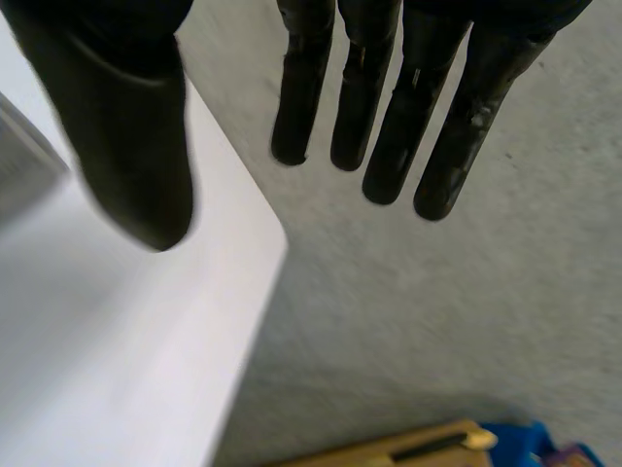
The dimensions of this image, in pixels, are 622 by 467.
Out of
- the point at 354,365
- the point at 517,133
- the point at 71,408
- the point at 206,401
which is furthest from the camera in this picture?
the point at 354,365

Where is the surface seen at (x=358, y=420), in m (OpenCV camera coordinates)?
(0.120, 0.450, 0.901)

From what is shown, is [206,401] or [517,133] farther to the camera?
[517,133]

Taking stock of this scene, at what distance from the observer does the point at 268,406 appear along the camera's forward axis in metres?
0.93

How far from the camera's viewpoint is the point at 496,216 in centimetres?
62.2

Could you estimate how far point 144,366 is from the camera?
315 mm

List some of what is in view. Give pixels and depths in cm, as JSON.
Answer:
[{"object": "brown box", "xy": [408, 449], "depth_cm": 82.5}]

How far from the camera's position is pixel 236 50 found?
579 mm

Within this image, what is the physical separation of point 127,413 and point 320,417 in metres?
0.72

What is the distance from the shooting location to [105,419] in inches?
10.78

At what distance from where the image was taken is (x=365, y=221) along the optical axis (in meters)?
0.67

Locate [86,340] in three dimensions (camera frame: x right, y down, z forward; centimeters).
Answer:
(-16.4, 8.2, 28.3)

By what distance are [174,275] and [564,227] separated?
0.60 meters

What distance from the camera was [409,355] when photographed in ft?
2.58

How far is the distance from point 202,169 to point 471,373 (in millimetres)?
662

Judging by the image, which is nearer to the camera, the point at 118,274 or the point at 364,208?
the point at 118,274

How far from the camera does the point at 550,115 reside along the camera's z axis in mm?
540

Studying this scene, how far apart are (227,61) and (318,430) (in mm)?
848
